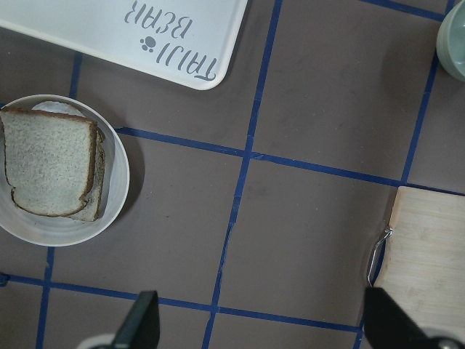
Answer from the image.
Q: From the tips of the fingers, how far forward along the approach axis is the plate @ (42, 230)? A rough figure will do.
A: 30 centimetres.
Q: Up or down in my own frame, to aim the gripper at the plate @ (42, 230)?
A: Move down.
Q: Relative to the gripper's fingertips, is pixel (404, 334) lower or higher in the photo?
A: In the photo, pixel (404, 334) appears lower than the gripper's fingertips.
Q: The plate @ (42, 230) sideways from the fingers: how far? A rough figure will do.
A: It's 28 centimetres left.
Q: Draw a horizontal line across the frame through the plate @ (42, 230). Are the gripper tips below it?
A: Yes.
